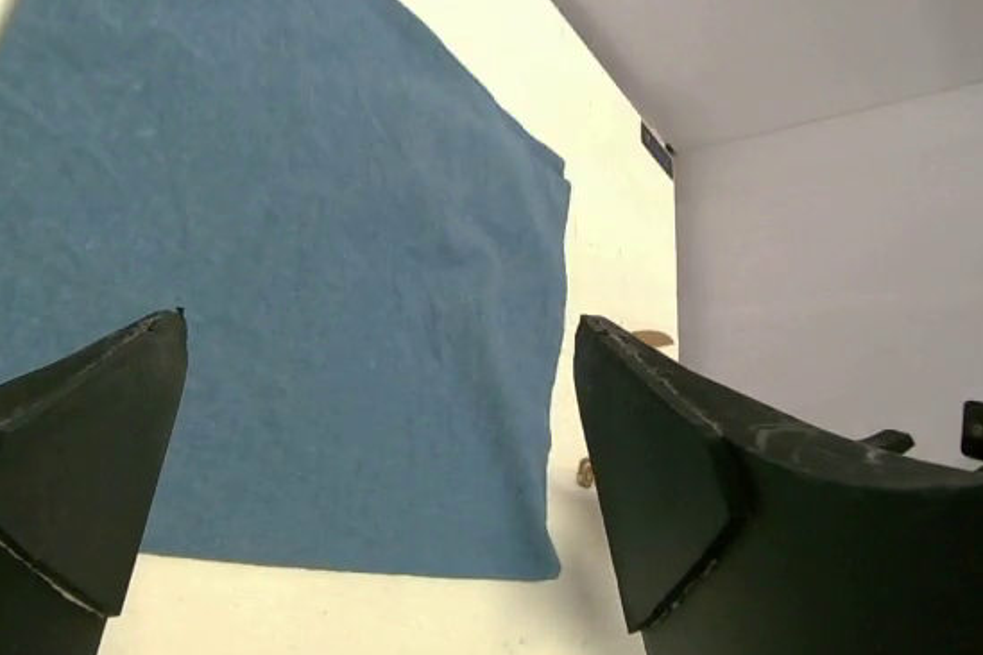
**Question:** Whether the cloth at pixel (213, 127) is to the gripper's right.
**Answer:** No.

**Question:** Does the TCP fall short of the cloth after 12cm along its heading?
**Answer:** Yes.

